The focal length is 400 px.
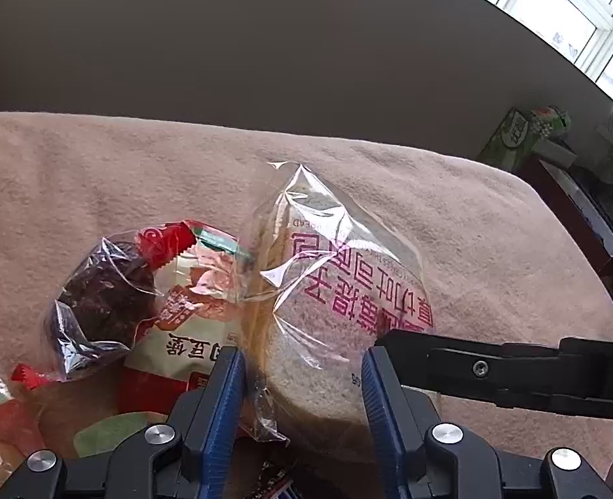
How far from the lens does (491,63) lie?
71.9cm

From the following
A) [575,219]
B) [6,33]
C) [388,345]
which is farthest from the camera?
[575,219]

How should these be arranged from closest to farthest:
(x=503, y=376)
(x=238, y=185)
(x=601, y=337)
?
(x=503, y=376) < (x=238, y=185) < (x=601, y=337)

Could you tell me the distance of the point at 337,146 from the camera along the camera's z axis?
0.30 meters

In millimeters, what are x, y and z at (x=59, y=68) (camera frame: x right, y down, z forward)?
(-404, -298, 524)

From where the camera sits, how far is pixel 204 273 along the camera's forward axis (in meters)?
0.17

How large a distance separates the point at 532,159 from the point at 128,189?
0.85 m

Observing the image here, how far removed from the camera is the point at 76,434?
0.375ft

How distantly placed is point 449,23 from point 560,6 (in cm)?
137.0

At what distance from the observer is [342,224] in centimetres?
16.1

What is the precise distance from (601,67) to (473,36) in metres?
1.60

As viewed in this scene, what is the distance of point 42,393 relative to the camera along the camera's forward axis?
118mm

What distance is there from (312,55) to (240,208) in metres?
0.52

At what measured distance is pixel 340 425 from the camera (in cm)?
11.4

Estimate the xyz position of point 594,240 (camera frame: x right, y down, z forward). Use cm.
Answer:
(56.6, -2.0, 64.7)

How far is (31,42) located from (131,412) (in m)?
0.64

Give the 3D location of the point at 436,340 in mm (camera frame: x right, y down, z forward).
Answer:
(42, 29, 123)

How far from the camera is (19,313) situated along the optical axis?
13.3 centimetres

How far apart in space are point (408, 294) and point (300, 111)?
2.062 feet

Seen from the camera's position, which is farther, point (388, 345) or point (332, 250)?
point (332, 250)

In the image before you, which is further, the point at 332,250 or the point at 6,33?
the point at 6,33

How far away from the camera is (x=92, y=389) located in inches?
5.08

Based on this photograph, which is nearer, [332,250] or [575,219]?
[332,250]
